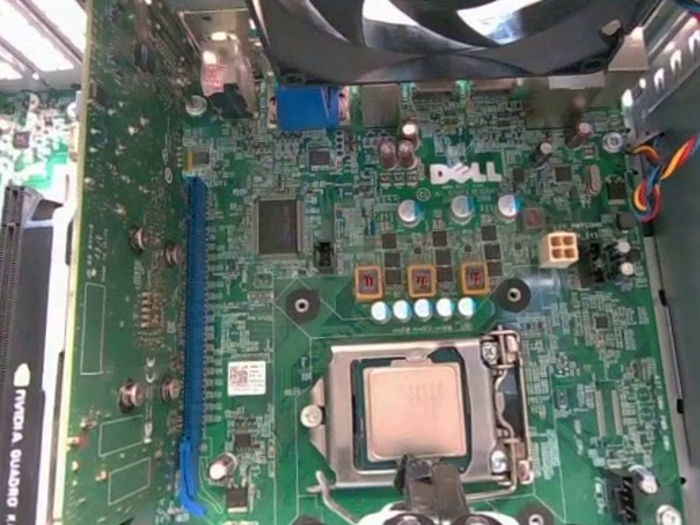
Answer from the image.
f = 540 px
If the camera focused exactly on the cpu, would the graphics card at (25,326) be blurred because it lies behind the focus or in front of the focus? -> in front of the focus
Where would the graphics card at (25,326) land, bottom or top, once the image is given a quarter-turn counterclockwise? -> bottom
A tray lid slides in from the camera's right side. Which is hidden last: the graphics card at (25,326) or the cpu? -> the graphics card
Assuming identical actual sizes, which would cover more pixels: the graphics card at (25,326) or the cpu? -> the graphics card
